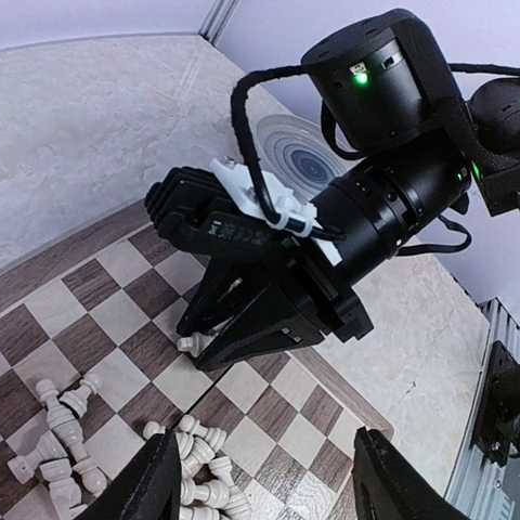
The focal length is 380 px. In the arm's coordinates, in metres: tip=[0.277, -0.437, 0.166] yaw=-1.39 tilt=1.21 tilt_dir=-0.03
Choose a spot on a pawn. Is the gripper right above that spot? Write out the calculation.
Pawn: at (212, 436)
Where the gripper would land: (144, 489)
Gap right in the image ≈ 0.028 m
Gap up in the image ≈ 0.032 m
Image right, in the arm's axes = (cos(yaw), sin(yaw)) = (cos(-1.39), sin(-1.39)) = (0.180, -0.984)
Image up, in the arm's axes = (-sin(yaw), cos(yaw)) = (0.984, 0.180)
Move = gap right * image right + gap up * image up = 0.028 * (0.180, -0.984) + 0.032 * (0.984, 0.180) = (0.037, -0.022) m
New position = tip + move = (0.277, -0.437) + (0.037, -0.022) = (0.314, -0.459) m
Distance to move = sqrt(0.037^2 + (-0.022)^2) = 0.043 m
Lined up (within 0.02 m)? 0.043 >= 0.02, so no
